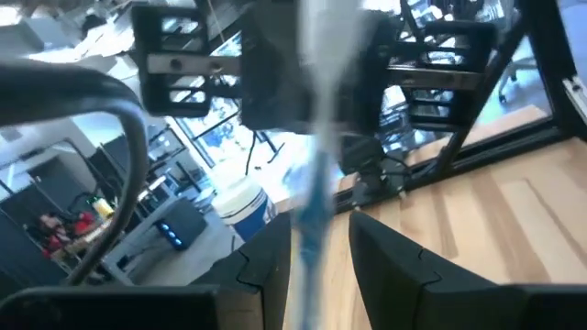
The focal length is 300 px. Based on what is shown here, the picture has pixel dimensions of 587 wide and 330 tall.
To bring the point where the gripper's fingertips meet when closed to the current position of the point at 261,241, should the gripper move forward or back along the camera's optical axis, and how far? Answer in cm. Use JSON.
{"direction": "back", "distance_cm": 3.1}

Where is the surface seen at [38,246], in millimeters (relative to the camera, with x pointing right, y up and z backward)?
(-2706, -825, -3090)

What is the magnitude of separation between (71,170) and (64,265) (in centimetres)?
112.7

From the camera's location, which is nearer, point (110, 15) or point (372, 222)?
point (372, 222)

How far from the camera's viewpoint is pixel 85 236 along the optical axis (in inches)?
117.57

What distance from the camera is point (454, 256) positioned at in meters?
0.44

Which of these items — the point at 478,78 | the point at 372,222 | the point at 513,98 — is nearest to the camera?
the point at 372,222

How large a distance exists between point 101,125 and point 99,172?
75.4 centimetres

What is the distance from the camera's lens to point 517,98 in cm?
235.3

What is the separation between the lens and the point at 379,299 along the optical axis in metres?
0.08

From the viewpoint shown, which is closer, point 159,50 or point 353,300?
point 159,50

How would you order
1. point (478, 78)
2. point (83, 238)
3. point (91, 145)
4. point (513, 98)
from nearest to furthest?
point (478, 78) < point (513, 98) < point (83, 238) < point (91, 145)

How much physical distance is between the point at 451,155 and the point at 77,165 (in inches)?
165.76

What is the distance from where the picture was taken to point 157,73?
0.16m

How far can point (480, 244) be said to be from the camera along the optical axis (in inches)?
17.20

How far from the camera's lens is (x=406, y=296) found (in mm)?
65

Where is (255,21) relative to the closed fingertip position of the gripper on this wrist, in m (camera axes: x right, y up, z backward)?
(-0.028, 0.085, -0.023)

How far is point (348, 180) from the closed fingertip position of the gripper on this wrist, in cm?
74.1

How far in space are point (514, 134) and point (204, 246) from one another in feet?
10.80

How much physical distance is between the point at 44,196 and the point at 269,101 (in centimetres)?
417.9

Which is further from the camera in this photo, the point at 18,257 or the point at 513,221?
the point at 18,257

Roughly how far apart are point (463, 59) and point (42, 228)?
4147 millimetres

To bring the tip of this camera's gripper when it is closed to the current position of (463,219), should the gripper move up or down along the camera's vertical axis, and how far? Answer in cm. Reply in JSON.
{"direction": "down", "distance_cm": 6.8}

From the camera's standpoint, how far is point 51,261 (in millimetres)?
3113

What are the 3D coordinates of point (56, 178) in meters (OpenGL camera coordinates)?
(-2.753, -0.122, -3.385)

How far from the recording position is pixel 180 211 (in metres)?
3.66

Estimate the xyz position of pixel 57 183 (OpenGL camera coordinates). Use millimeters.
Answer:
(-2733, -185, -3373)
